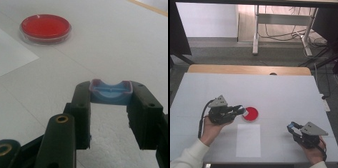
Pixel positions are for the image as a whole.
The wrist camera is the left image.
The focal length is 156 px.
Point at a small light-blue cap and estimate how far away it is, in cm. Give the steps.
Location: (110, 91)
Endpoints: (90, 90), (131, 93)
Apparent size = sqrt((131 - 90)**2 + (93 - 90)**2) = 41 px
Actual size ~ 2.2 cm
Depth = focal length * actual size / apparent size = 156 * 2.2 / 41 = 8.4 cm
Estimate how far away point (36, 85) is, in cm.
17.9
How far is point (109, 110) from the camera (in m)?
0.17
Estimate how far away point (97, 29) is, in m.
0.29
